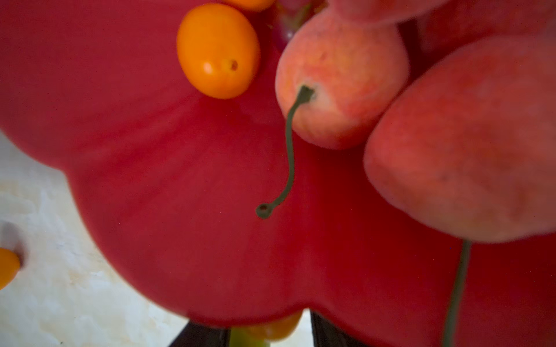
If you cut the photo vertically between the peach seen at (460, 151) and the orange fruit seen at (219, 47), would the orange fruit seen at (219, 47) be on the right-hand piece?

no

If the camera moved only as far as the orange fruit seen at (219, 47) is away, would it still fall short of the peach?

no

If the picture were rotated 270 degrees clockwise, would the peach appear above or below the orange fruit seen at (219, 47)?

above

